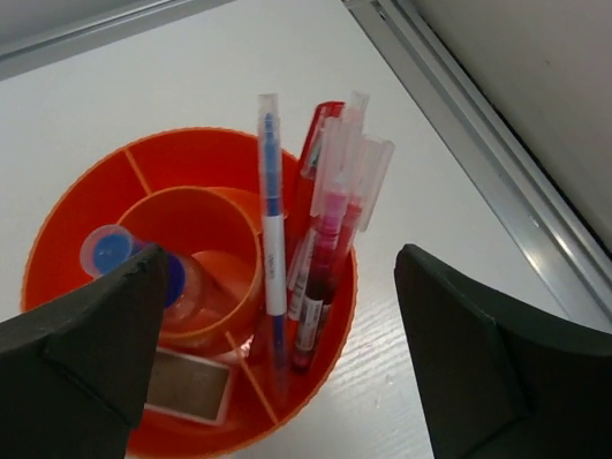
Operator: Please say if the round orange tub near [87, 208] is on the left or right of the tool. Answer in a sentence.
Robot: In this image, the round orange tub near [87, 208] sits on the gripper's left.
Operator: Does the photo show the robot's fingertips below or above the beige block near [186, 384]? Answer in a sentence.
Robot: In the photo, the robot's fingertips are above the beige block near [186, 384].
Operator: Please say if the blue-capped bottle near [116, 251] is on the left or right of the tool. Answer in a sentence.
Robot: In this image, the blue-capped bottle near [116, 251] sits on the gripper's left.
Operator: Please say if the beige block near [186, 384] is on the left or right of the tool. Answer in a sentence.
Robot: In this image, the beige block near [186, 384] sits on the gripper's left.
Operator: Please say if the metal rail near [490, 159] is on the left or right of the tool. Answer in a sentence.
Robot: In this image, the metal rail near [490, 159] sits on the gripper's right.
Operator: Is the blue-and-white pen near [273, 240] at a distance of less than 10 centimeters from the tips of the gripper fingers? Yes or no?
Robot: Yes
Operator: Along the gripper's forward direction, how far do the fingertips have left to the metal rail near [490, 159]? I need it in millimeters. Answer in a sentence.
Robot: The axial distance from the jaws to the metal rail near [490, 159] is 171 millimeters.
